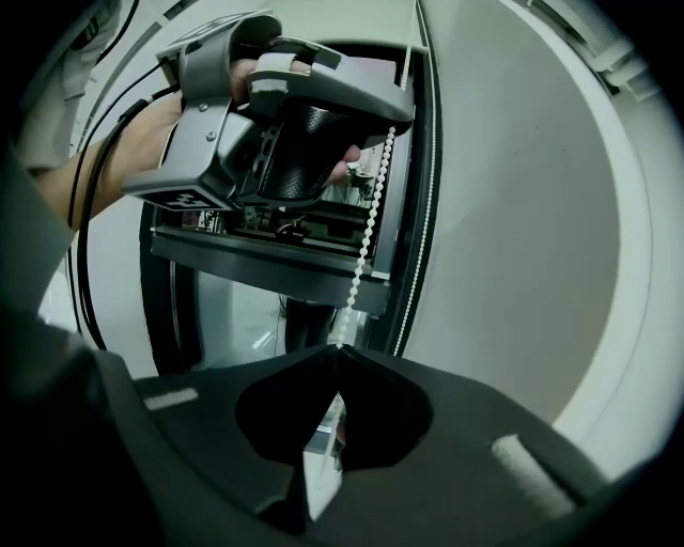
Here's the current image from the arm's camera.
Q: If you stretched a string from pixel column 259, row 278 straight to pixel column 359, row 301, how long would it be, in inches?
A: 8.5 in
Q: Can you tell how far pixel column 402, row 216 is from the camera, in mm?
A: About 278 mm from the camera.
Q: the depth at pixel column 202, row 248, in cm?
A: 32.1 cm.
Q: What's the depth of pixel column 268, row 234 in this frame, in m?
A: It's about 0.681 m away.
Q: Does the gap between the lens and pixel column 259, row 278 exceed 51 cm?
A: nope
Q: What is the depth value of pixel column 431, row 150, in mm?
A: 215 mm, roughly.
